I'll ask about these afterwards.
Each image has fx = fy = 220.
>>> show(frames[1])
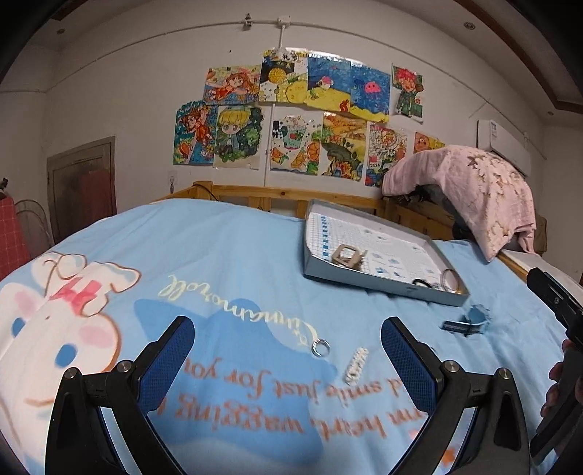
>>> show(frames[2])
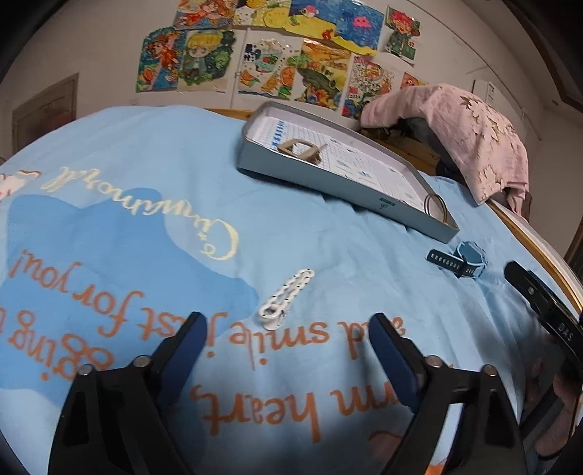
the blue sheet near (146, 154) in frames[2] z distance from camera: 18.4 cm.
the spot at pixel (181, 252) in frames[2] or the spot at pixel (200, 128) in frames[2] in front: The spot at pixel (181, 252) in frames[2].
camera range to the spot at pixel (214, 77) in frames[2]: 79.3 cm.
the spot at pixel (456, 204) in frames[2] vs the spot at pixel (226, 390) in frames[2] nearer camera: The spot at pixel (226, 390) in frames[2].
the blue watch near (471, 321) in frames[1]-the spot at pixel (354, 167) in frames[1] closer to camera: The blue watch near (471, 321) in frames[1].
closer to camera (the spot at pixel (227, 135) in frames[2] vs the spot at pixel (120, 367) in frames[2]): The spot at pixel (120, 367) in frames[2].
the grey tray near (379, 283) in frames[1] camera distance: 33.3 cm.
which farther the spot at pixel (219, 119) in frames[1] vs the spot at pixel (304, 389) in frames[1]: The spot at pixel (219, 119) in frames[1].
